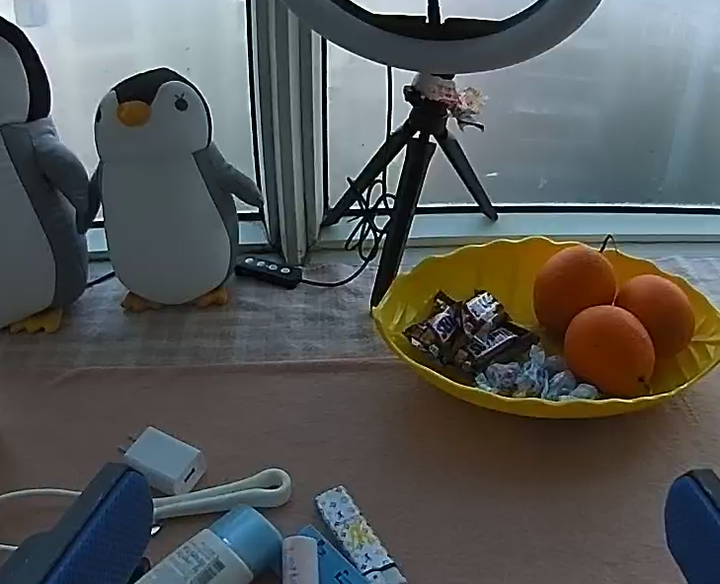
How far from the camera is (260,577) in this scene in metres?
0.337

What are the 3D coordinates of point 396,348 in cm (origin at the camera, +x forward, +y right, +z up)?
(44.1, 2.6, -4.1)

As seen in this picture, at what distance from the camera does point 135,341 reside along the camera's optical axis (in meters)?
0.524

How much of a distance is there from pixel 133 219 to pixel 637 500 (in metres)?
0.463

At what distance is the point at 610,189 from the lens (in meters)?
0.671

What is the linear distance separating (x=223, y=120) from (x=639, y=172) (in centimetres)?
47.1

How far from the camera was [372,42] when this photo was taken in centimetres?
44.3

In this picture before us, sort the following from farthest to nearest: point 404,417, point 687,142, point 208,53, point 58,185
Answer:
point 687,142 > point 208,53 > point 58,185 > point 404,417

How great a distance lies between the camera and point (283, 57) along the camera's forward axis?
504 mm

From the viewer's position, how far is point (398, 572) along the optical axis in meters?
0.332

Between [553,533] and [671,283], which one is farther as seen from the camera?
[671,283]

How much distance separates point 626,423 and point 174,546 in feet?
1.114

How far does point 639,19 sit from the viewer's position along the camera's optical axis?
551 mm

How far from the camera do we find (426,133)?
1.679ft

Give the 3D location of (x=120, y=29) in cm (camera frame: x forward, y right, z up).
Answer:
(52.7, -23.8, 25.6)

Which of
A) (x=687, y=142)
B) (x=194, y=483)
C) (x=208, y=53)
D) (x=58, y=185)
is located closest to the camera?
(x=194, y=483)

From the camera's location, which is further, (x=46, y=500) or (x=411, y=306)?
(x=411, y=306)

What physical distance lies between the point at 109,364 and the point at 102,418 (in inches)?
2.67

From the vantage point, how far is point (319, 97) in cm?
56.4

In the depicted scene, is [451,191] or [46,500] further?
[451,191]

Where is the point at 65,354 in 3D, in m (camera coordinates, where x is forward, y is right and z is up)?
(0.506, -0.267, -0.056)

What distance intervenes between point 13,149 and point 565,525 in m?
0.531

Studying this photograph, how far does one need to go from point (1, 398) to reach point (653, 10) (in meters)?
0.734
